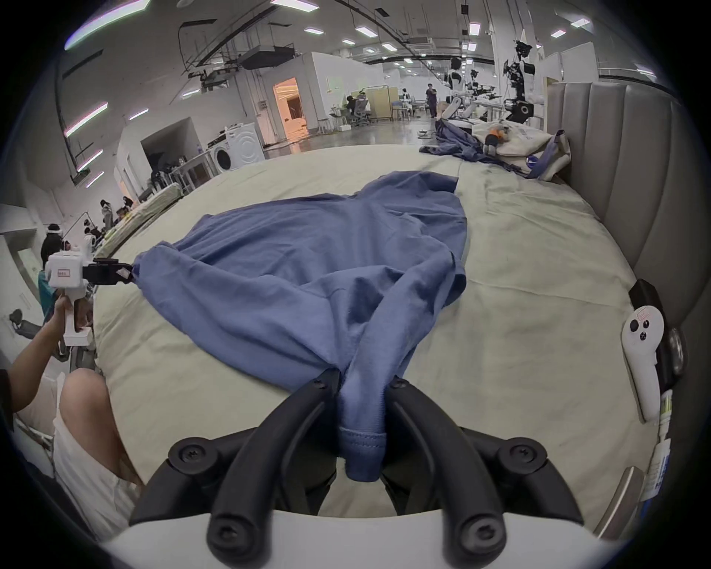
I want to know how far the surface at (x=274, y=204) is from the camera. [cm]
approx. 42.1 centimeters

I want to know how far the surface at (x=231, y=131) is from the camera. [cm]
approx. 206.6 centimeters

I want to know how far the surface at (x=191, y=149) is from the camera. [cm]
approx. 446.8 centimeters

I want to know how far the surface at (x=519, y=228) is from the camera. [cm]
approx. 24.8 centimeters

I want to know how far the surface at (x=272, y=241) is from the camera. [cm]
approx. 30.8 centimeters

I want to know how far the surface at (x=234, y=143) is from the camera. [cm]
approx. 219.5 centimeters

